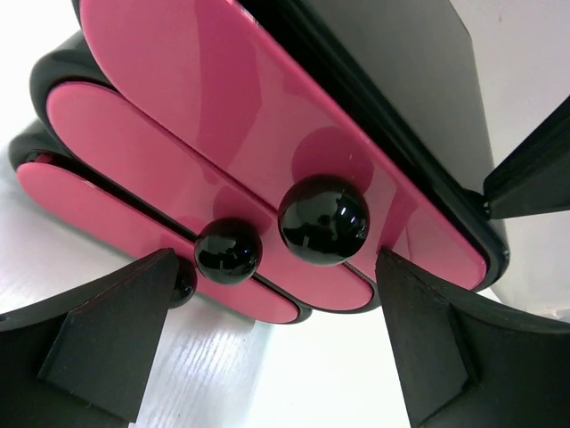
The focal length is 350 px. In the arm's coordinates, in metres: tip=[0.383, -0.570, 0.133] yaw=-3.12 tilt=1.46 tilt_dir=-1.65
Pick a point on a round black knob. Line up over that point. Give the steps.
Round black knob: pixel (323, 213)
Going straight down, the gripper lands at: (272, 257)
Offset right in the image ≈ -0.015 m (measured parallel to the ground, though from here the point appears right of the landing spot)
Offset up in the image ≈ -0.006 m (measured parallel to the ground, though from here the point appears above the landing spot)
Image right, in the arm's axes = (cos(yaw), sin(yaw)) = (cos(-3.12), sin(-3.12)) = (-1.000, -0.022)
Image up, in the arm's axes = (-sin(yaw), cos(yaw)) = (0.022, -1.000)
Move = offset right · image right + offset up · image up = -0.015 · (-1.000, -0.022) + (-0.006) · (0.022, -1.000) = (0.015, 0.006) m
Goal = tip + move = (0.383, -0.570) + (0.015, 0.006) = (0.398, -0.564) m
Distance to move = √(0.015² + 0.006²) = 0.016 m
Lined up before the move (within 0.02 m)? 0.016 < 0.02, so yes
